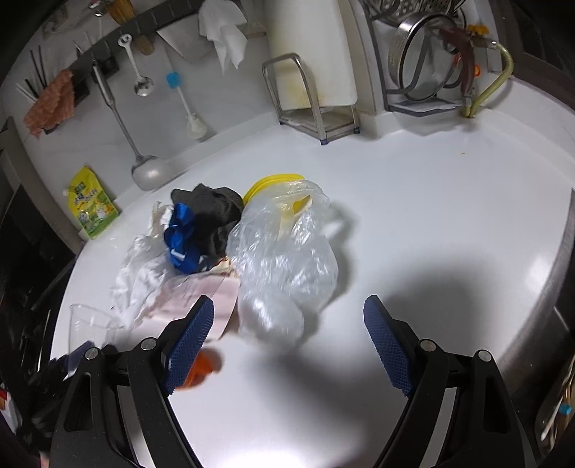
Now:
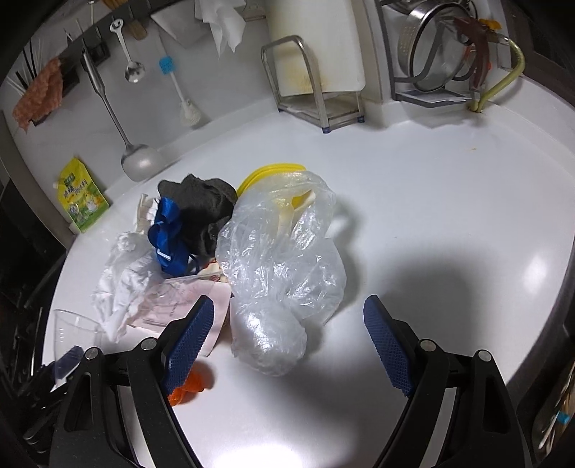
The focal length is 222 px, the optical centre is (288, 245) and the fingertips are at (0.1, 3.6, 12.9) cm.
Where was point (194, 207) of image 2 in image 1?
[205, 213]
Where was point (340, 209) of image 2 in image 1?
[337, 213]
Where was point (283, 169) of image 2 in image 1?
[284, 179]
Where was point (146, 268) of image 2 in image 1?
[162, 266]
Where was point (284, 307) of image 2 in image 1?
[284, 292]
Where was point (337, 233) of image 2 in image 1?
[333, 235]
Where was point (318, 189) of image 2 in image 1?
[314, 194]
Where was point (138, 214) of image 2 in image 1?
[152, 219]
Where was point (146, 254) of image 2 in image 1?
[161, 255]
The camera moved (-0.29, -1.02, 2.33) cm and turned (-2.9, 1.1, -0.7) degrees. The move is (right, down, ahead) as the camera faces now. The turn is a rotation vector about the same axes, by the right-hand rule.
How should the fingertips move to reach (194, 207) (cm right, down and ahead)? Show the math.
In image 1: (205, 213)
Lens distortion: small
Without the rotation = (205, 213) rotated by (2.9, -1.1, 0.7) degrees = (200, 200)
Disparity in y = 200 − 207 = -7 px, too small to triangulate
Estimated depth ≈ 18.8 cm
Right of the camera ≈ -8.6 cm
Down from the camera ≈ -3.4 cm
Offset = (right, down, depth) − fingertips = (-8.6, -3.4, 18.8) − (0.1, 3.6, 12.9) = (-8.7, -7.0, 5.9) cm
Between the fingers? no
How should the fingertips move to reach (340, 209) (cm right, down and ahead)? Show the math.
In image 1: (337, 213)
Lens distortion: small
Without the rotation = (337, 213) rotated by (2.9, -1.1, 0.7) degrees = (333, 202)
Disparity in x = 333 − 340 = -7 px, too small to triangulate
Estimated depth ≈ 20.0 cm
Right of the camera ≈ 4.8 cm
Down from the camera ≈ -3.4 cm
Offset = (right, down, depth) − fingertips = (4.8, -3.4, 20.0) − (0.1, 3.6, 12.9) = (4.7, -7.0, 7.1) cm
Between the fingers? no
